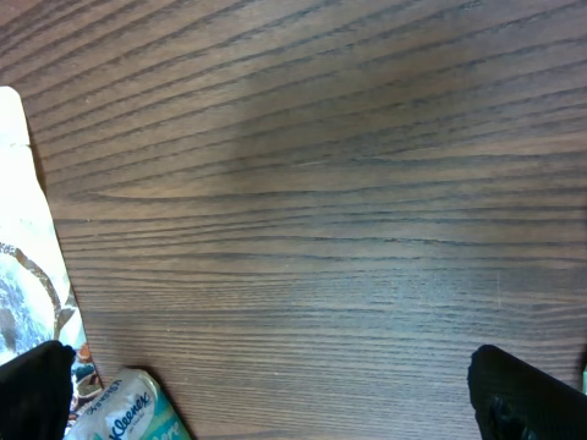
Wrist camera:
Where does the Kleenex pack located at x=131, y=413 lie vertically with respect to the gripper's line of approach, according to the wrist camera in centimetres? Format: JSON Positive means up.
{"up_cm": -12.2}
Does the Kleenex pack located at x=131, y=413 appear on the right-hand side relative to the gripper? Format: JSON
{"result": false}
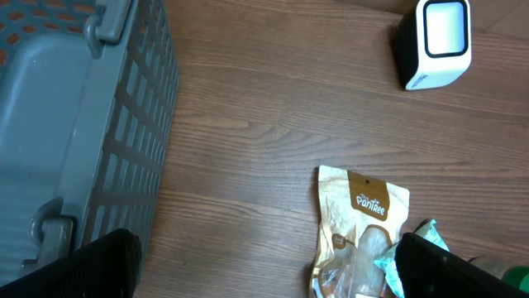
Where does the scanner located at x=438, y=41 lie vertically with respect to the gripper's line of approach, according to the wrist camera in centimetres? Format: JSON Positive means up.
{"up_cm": 4.2}
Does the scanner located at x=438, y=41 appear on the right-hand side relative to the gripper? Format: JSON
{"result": true}
